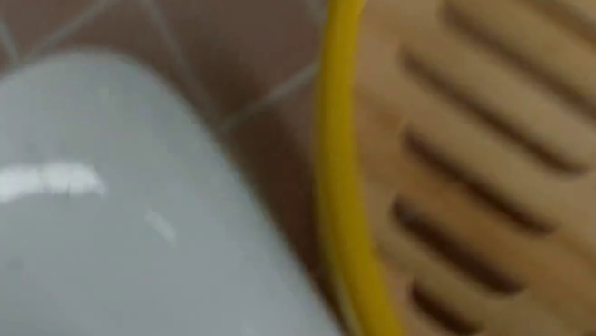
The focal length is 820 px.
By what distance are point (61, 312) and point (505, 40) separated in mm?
136

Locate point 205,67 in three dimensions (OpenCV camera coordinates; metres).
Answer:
(-0.026, -0.029, 0.234)

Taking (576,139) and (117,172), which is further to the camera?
(117,172)

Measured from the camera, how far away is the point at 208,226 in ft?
0.697

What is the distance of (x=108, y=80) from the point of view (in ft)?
0.706

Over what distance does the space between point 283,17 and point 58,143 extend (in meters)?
0.072

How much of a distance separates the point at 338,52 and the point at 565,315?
0.082 meters

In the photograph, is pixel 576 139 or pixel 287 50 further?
pixel 287 50

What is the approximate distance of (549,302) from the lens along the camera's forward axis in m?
0.196

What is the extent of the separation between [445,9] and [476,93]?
0.071 ft

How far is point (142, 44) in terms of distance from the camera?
0.773 ft

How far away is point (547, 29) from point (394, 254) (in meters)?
0.065

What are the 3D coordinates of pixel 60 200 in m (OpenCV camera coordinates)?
(-0.067, 0.009, 0.226)

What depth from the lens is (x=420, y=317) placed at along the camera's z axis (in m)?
0.191

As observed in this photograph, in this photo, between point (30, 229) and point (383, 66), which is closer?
point (383, 66)

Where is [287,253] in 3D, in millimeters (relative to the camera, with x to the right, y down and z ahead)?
(-3, 22, 206)

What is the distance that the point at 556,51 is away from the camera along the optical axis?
203 mm

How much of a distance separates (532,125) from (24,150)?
135mm

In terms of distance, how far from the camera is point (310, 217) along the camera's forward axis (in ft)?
0.731

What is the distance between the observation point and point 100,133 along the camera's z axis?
0.727ft

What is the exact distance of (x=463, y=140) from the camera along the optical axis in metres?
0.201
